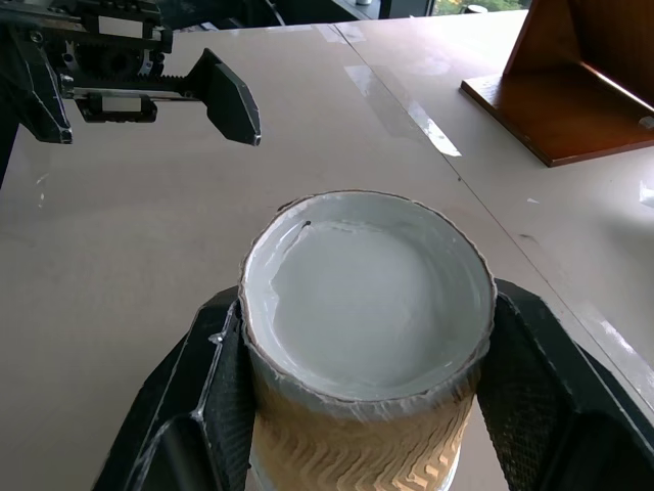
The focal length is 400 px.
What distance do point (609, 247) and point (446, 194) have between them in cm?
13.5

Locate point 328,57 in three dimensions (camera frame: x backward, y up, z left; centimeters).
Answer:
(-52.2, 24.7, -0.8)

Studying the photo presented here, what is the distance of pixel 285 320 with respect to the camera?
0.267 feet

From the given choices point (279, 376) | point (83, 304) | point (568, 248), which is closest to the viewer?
point (279, 376)

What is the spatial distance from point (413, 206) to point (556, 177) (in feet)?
1.130

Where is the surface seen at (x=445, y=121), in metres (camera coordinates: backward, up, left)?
(-0.428, 0.135, -0.131)

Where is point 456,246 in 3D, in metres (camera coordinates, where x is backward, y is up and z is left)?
(-0.089, 0.000, -0.030)

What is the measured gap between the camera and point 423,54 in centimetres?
53.6

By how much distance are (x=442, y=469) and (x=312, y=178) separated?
292 millimetres

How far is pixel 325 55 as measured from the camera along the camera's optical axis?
524 mm

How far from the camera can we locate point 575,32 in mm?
469

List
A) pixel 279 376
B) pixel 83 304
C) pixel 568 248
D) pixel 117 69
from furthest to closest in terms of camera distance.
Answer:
pixel 568 248 → pixel 83 304 → pixel 117 69 → pixel 279 376

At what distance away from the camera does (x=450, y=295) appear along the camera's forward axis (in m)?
0.085

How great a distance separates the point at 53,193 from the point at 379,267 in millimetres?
344

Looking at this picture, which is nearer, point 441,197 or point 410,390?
point 410,390

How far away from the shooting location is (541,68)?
1.621 ft

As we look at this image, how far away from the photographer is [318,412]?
7.0 centimetres

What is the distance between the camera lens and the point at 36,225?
0.310m

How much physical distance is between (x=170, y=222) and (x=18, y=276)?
0.108 meters

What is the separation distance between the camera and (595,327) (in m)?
0.274

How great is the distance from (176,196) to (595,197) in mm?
368

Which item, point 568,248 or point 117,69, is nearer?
point 117,69
